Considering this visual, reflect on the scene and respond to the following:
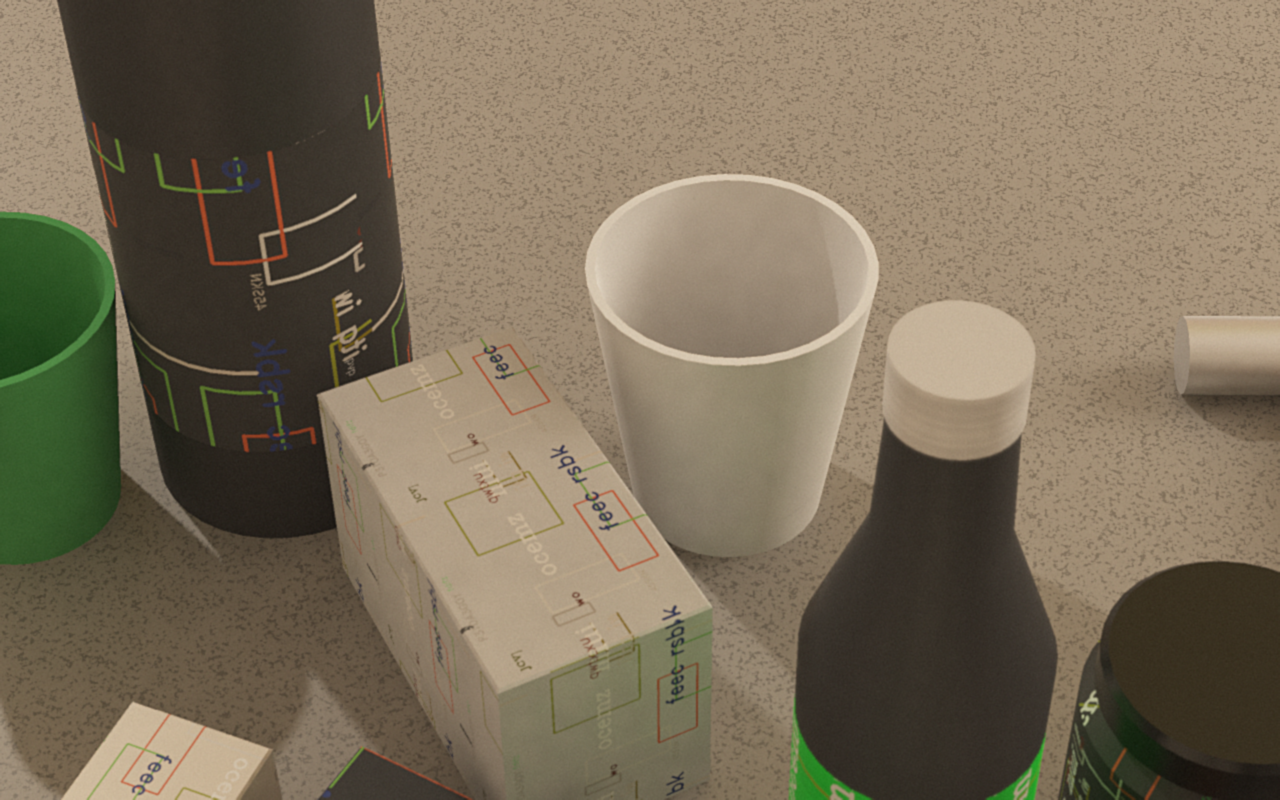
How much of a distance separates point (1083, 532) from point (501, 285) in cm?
23.0

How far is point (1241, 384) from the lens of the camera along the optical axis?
0.782 m

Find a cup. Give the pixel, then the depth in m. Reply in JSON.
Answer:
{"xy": [730, 297], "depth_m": 0.756}

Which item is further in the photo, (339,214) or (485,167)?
(485,167)

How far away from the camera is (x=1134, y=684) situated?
22.59 inches

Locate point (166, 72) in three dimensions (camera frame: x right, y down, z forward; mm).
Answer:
(-128, -88, 626)

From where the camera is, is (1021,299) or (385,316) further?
(1021,299)

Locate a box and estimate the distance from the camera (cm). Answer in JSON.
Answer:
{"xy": [519, 580], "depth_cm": 63.4}

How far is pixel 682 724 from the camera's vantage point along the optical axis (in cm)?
65.6

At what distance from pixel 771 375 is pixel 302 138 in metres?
0.150

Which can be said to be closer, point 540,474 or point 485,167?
point 540,474

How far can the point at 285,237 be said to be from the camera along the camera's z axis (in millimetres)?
670

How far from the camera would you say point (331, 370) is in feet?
2.333

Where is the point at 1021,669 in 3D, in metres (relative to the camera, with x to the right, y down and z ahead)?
(0.085, 0.060, 0.517)

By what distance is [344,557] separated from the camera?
735 millimetres

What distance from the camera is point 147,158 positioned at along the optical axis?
0.650 metres

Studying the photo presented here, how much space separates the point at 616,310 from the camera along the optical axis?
0.728 m

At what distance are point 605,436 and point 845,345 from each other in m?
0.127

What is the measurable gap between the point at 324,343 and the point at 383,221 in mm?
41
